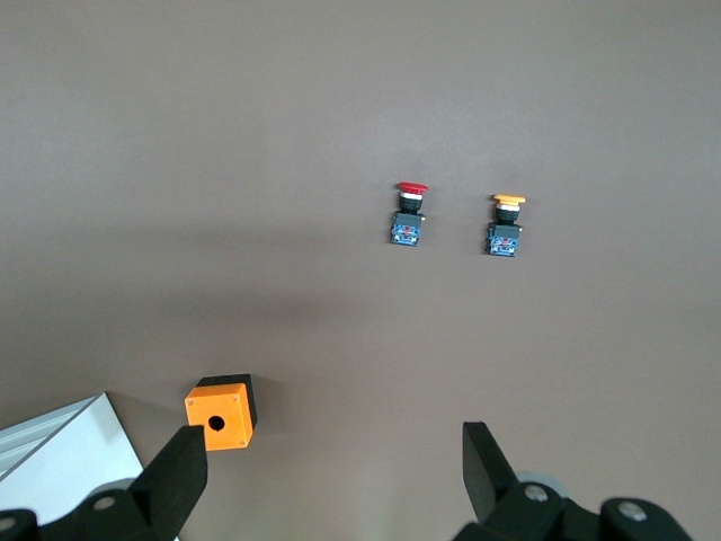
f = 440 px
What's the length of the vector from pixel x=704, y=218 to pixel x=76, y=242 (centimetres)?
roughly 84.1 centimeters
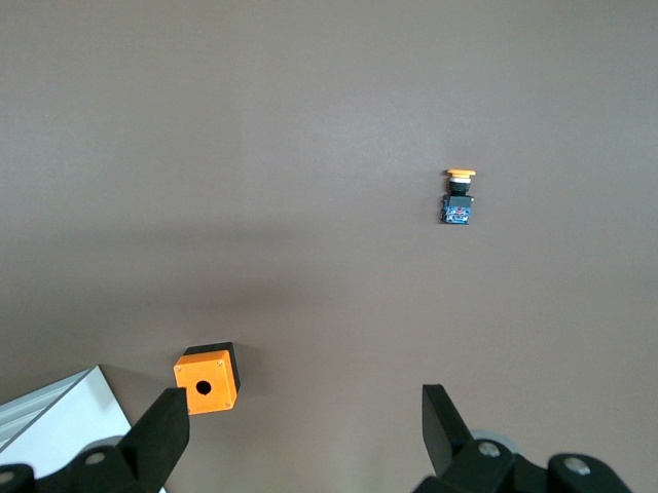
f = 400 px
What's the length of the vector from pixel x=281, y=165 to pixel x=124, y=361 (centimetres)?
roughly 38.6 centimeters
